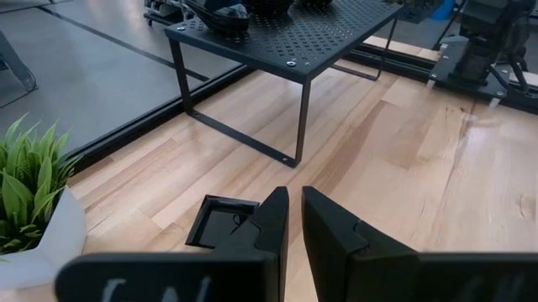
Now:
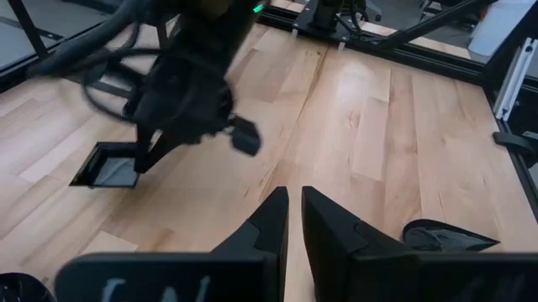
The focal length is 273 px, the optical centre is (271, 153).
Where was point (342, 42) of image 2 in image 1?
[496, 98]
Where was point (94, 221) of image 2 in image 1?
hidden
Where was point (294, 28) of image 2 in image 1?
[430, 79]
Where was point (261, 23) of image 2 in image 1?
[390, 71]
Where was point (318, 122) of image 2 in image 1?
[472, 203]
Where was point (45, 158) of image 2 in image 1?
[174, 204]
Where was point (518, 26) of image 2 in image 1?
out of view
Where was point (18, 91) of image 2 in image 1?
[162, 130]
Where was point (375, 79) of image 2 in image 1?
out of view
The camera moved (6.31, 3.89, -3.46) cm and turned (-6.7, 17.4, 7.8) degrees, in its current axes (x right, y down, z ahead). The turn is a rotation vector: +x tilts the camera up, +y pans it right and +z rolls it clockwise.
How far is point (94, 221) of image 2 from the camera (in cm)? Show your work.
Same point in image 1: hidden, so can't triangulate
Depth ≈ 26.9 cm
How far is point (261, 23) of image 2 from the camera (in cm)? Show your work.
Same point in image 1: (390, 71)
Lens distortion: small
Without the rotation = (390, 71) rotated by (6.7, -17.4, -7.8) degrees = (290, 33)
Shift in x = 290 - 261 = 29 px
Pixels from centre = 290 - 271 = 19 px
Depth = (focal length * move right - pixels from centre * move ahead) / shift = (273 * 6.31 - 19 * (-3.46)) / 29 = (1722.63 - (-65.74)) / 29 = 1788.37 / 29 = 61.7 cm
